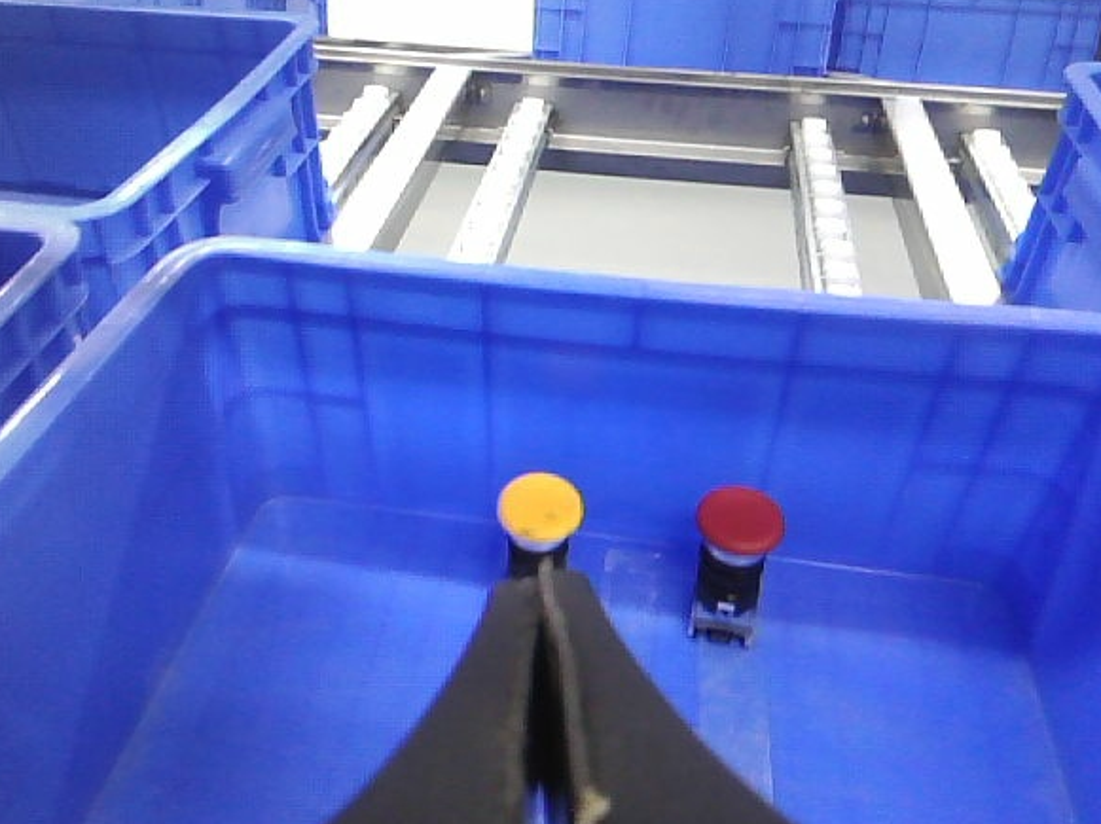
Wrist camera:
**In the real world, how wide is the yellow button? In inches, please.**
Around 1.4in

**which is deeper the blue plastic bin at (715, 16) or the large blue ribbed crate at (194, 618)**
The blue plastic bin

**What's the distance from my viewpoint to the yellow button? In inches, please.**
Around 16.0in

